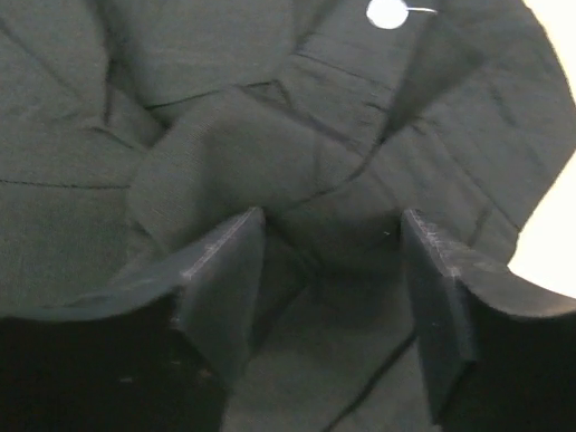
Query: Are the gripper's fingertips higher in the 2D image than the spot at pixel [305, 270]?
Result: Yes.
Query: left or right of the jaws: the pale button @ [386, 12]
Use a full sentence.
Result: In the photo, the pale button @ [386, 12] is found to the right of the gripper.
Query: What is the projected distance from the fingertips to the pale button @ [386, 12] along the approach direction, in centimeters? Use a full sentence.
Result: In the pointing direction, the distance still to close between the jaws and the pale button @ [386, 12] is 5.9 centimeters.
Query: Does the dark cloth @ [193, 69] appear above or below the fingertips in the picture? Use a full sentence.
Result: The dark cloth @ [193, 69] appears above the fingertips in the picture.
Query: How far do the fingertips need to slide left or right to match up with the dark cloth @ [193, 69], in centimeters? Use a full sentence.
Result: The arm's lateral step to align the jaws with the dark cloth @ [193, 69] is 4.9 centimeters left.
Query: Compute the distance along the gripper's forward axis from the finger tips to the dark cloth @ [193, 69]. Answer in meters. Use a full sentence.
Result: The dark cloth @ [193, 69] lies ahead of the gripper tips, along the gripper axis, by 0.042 meters.
